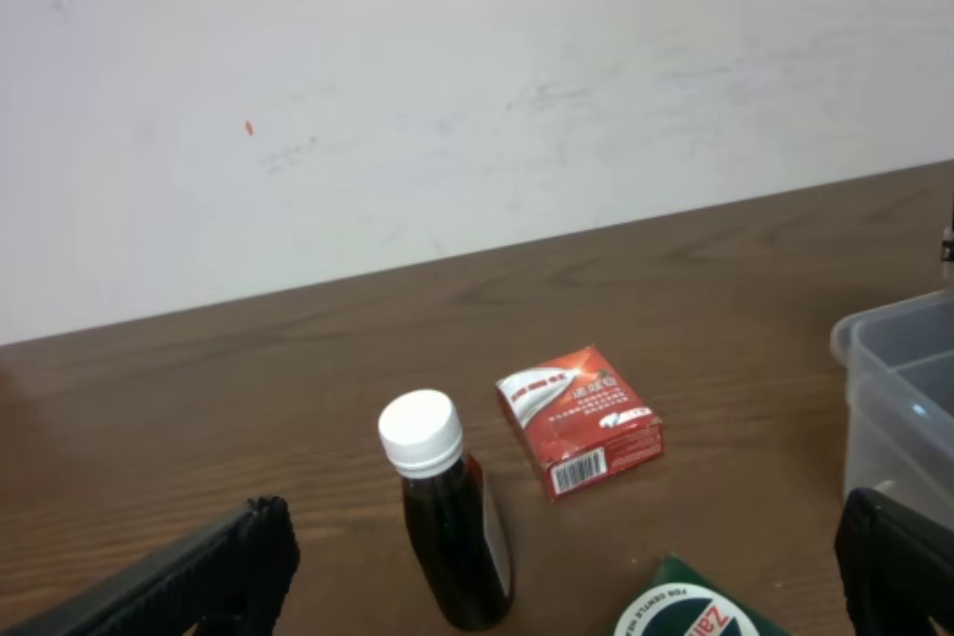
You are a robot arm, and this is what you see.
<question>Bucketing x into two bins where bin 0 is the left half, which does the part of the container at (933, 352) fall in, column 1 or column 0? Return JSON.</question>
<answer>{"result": "column 1"}</answer>
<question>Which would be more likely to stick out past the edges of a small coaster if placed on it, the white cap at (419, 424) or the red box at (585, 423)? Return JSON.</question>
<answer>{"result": "the red box"}</answer>
